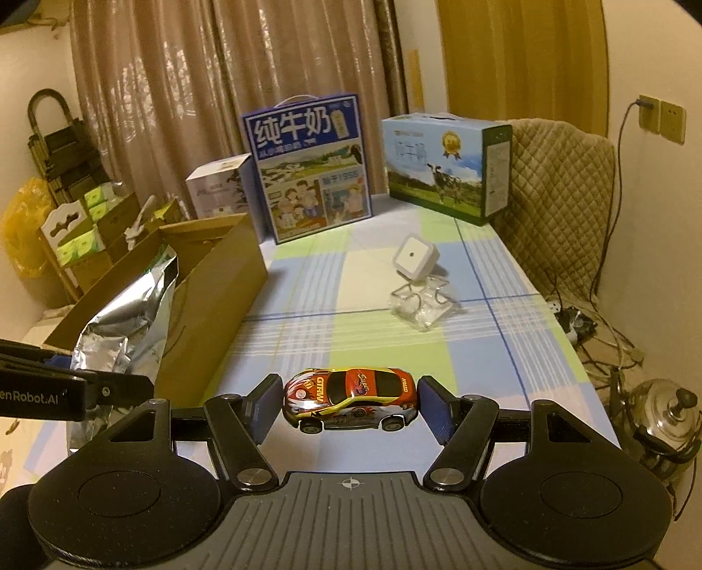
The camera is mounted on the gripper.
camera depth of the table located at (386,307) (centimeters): 46.9
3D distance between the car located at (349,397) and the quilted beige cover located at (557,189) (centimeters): 86.7
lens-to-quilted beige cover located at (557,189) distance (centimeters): 70.6
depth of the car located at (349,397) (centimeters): 12.5
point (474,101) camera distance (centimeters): 65.1
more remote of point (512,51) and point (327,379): point (512,51)
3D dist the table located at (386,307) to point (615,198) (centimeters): 80.4
